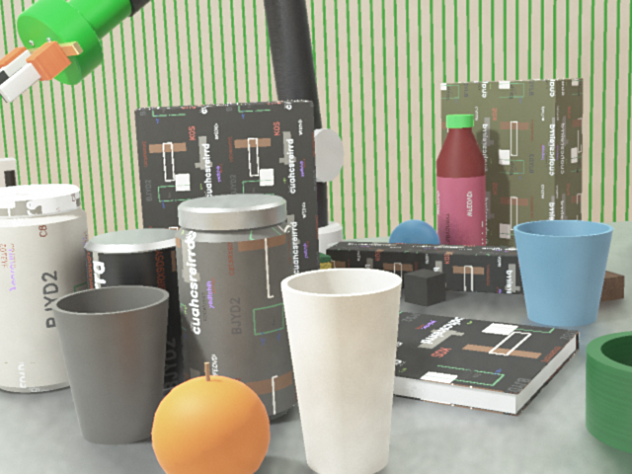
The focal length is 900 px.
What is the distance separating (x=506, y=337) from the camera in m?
0.690

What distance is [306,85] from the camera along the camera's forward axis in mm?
1055

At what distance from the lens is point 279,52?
1.044m

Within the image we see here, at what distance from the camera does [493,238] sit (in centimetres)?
107.5

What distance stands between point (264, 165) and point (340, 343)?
32.6cm

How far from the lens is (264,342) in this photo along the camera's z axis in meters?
0.564

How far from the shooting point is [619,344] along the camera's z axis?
1.878 feet

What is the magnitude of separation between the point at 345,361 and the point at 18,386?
0.289 metres

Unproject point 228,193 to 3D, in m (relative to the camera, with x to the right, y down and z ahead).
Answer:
(-0.075, -0.038, 0.771)

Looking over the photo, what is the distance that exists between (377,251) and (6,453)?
0.472 metres

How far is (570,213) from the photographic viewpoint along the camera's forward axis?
40.95 inches

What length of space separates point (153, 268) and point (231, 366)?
0.328ft

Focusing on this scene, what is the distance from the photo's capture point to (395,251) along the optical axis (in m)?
0.918

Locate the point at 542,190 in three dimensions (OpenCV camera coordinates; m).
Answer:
(0.255, -0.053, 1.019)

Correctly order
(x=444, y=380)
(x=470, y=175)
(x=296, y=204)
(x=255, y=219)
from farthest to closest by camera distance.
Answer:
(x=470, y=175)
(x=296, y=204)
(x=444, y=380)
(x=255, y=219)

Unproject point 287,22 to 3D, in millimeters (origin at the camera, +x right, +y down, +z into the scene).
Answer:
(-32, -247, 1031)

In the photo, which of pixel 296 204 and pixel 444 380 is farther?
pixel 296 204

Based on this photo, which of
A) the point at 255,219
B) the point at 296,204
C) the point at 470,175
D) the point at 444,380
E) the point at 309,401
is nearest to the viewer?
the point at 309,401

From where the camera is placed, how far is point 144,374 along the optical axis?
547 mm

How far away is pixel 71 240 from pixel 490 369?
311mm

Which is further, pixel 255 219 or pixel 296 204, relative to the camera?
pixel 296 204

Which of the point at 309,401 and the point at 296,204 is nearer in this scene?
the point at 309,401

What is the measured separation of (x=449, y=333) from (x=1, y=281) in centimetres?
33.9
